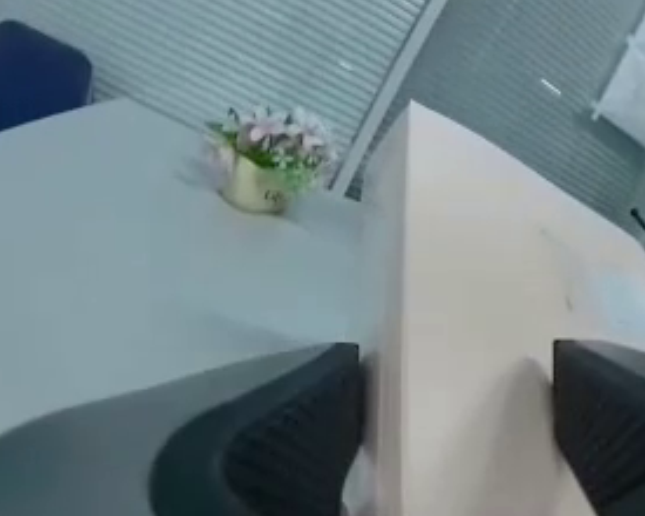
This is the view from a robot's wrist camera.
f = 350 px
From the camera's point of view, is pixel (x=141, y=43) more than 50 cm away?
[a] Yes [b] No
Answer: [a]
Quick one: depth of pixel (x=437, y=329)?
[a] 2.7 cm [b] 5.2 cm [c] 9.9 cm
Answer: [c]
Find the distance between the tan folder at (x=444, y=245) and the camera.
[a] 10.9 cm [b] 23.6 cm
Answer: [a]
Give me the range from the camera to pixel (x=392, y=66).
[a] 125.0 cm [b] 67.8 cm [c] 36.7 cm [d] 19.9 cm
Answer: [b]
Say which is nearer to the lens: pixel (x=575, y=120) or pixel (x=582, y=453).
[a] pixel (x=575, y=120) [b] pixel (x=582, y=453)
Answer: [b]
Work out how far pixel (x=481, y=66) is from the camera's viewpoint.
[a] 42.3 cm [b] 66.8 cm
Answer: [b]
